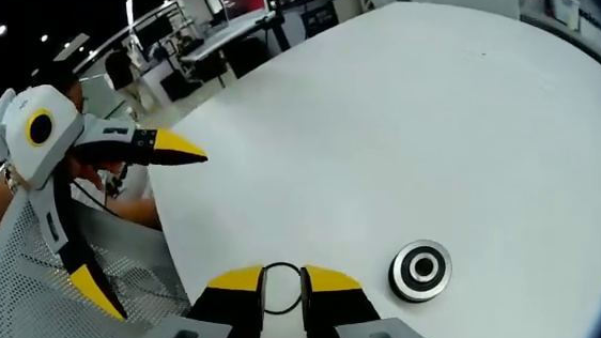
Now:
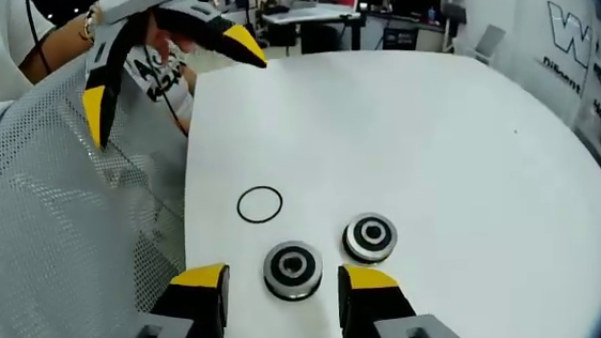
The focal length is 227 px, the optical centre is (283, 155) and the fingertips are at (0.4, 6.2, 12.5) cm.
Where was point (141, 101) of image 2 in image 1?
[107, 226]
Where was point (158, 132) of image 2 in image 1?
[137, 247]
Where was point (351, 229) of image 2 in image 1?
[397, 267]
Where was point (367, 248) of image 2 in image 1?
[417, 288]
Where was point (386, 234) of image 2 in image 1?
[439, 266]
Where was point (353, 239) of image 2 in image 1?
[400, 278]
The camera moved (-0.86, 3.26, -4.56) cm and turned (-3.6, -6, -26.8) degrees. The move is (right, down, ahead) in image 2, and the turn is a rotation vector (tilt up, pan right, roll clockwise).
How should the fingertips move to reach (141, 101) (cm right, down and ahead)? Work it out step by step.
In image 1: (107, 226)
Lens distortion: too large to triangulate
Estimated depth ≈ 25.2 cm
Right of the camera ≈ -18.9 cm
Down from the camera ≈ -7.2 cm
Offset = (right, down, depth) - fingertips = (-18.9, -7.2, 25.2) - (0.4, 6.2, 12.5) = (-19.3, -13.4, 12.7) cm
Between the fingers? no
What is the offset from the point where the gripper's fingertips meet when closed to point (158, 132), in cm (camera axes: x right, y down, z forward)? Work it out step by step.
In image 1: (137, 247)
Lens distortion: too large to triangulate
Estimated depth ≈ 26.7 cm
Right of the camera ≈ -16.6 cm
Down from the camera ≈ -3.1 cm
Offset = (right, down, depth) - fingertips = (-16.6, -3.1, 26.7) - (0.4, 6.2, 12.5) = (-17.0, -9.3, 14.2) cm
Between the fingers? no
